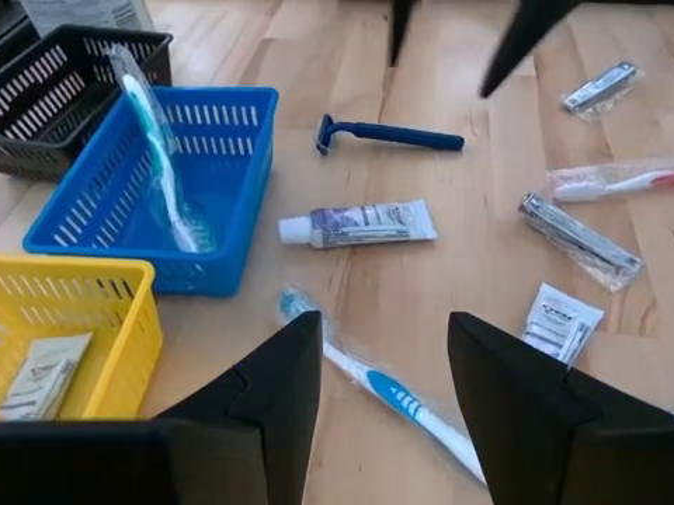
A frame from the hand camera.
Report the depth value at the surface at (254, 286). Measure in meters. The surface at (254, 286) appears at a camera distance of 0.285 meters.
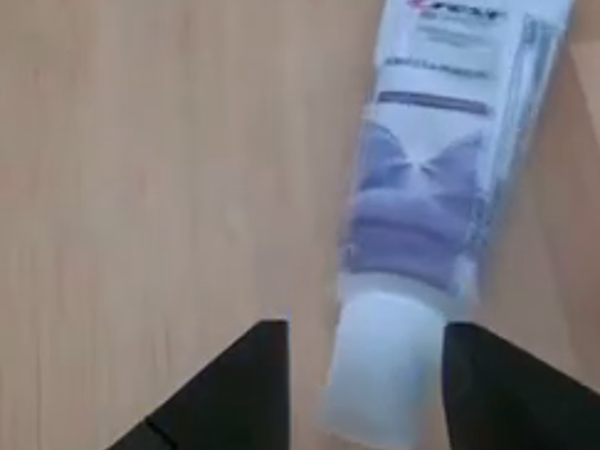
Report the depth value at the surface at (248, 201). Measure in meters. The surface at (248, 201) appears at a camera distance of 0.142 meters.
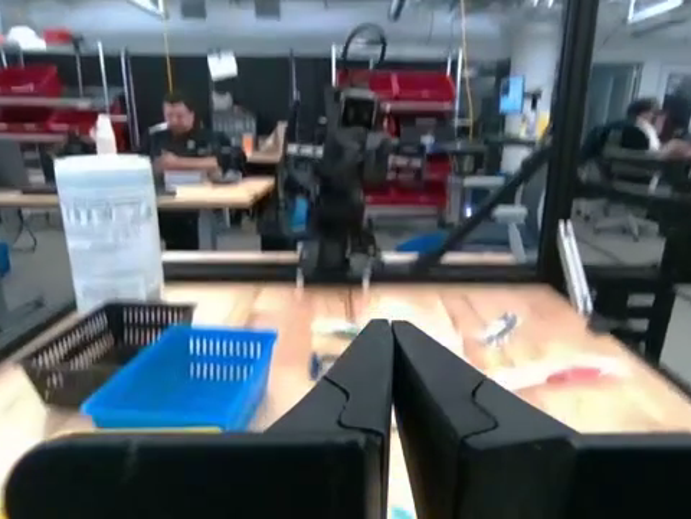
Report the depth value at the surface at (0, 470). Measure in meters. The surface at (0, 470) appears at a camera distance of 0.356 meters.
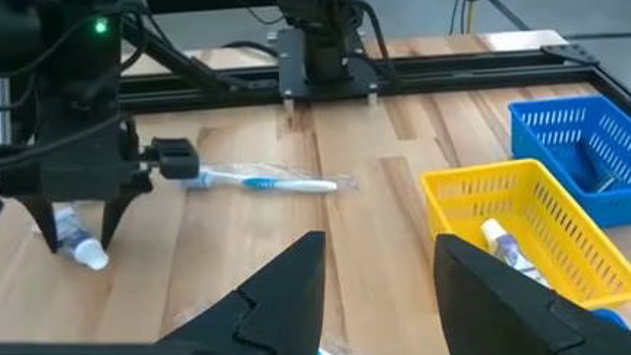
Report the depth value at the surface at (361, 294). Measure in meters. The surface at (361, 294) appears at a camera distance of 0.380 meters.
